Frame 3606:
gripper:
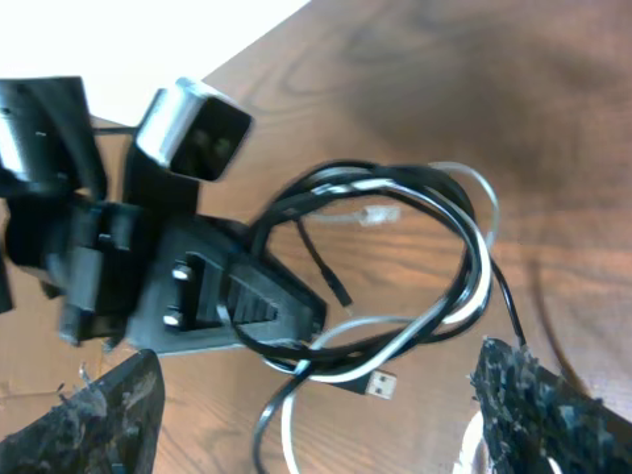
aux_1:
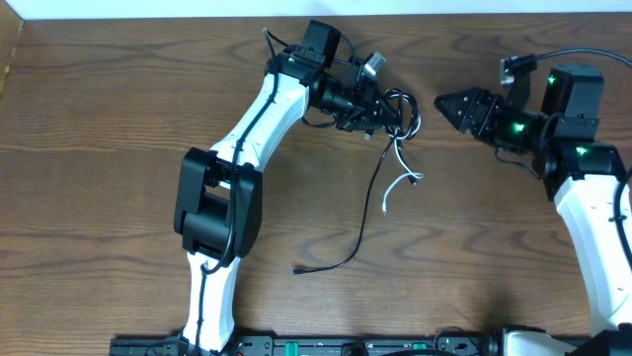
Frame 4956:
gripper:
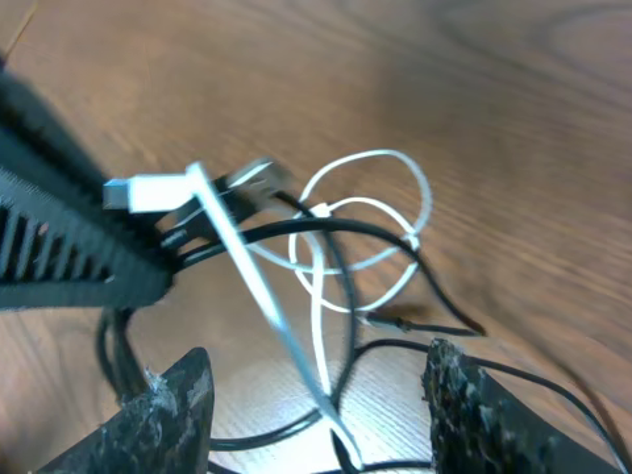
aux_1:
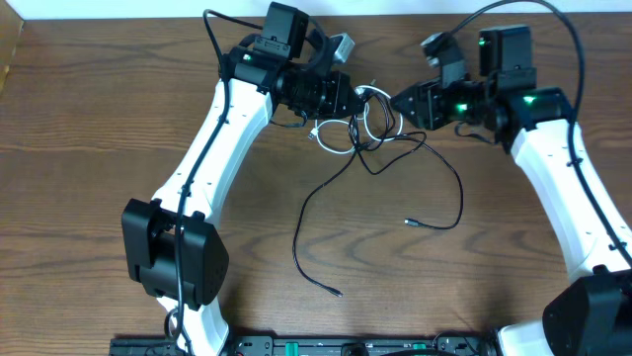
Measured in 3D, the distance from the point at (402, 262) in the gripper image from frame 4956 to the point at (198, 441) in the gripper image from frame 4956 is 26 cm.
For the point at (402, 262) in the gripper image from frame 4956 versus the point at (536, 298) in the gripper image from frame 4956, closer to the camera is the point at (536, 298) in the gripper image from frame 4956.
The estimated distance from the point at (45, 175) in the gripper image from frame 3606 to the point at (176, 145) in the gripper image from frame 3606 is 7 cm.
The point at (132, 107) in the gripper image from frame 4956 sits 53 cm from the camera.
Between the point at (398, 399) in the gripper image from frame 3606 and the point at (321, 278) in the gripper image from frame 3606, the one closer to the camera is the point at (398, 399) in the gripper image from frame 3606.
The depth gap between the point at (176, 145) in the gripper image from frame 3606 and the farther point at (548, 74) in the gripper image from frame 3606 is 10 cm.
